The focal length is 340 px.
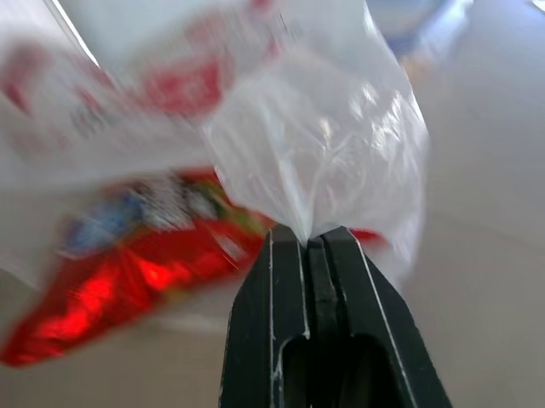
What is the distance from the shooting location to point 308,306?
62 mm

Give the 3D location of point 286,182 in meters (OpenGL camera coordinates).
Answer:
(0.005, 0.006, -0.098)

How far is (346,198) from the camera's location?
0.358ft

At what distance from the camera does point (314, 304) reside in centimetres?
6.4

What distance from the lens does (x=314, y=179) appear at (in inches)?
4.07

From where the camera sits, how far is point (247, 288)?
66 millimetres

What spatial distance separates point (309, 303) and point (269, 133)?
0.215 ft

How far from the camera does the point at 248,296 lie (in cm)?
6.4

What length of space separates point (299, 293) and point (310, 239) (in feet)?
0.072

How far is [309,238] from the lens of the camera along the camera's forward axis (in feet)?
0.271

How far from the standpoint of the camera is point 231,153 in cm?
11.4

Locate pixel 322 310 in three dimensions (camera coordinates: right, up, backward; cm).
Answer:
(1.0, -2.0, -6.2)

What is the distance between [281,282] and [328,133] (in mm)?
69

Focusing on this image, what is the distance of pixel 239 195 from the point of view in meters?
0.108

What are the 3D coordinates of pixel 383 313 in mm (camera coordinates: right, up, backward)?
(21, -20, -60)
